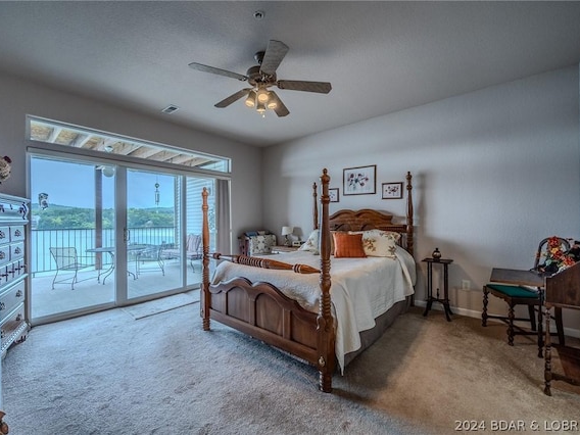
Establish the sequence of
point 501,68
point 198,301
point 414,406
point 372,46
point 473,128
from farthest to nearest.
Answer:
point 198,301 → point 473,128 → point 501,68 → point 372,46 → point 414,406

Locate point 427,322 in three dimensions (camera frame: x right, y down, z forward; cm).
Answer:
(170, 130, 337)

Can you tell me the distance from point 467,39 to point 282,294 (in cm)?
283

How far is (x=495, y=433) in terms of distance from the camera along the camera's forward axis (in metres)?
1.67

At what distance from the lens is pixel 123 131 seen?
12.5 feet

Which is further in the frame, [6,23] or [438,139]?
[438,139]

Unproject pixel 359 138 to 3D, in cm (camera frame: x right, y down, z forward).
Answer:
(117, -133, 452)

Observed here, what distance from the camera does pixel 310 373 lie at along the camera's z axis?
2287mm

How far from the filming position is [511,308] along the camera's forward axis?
277 cm

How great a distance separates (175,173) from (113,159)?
0.92m

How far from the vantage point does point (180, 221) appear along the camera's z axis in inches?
185

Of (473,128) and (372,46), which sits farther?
(473,128)

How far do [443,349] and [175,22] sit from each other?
151 inches

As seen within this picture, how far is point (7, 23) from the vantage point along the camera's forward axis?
214 cm

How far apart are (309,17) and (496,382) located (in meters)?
3.25

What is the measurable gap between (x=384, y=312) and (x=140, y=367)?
7.97ft

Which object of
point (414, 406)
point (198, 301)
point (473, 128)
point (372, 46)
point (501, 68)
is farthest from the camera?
point (198, 301)

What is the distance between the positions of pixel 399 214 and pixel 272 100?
8.57 feet

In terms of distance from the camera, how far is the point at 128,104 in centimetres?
368

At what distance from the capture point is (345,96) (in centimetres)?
354

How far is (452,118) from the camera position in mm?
3658

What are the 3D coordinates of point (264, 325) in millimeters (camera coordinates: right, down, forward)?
(-242, 1023, 2535)

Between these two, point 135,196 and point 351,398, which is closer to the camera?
point 351,398
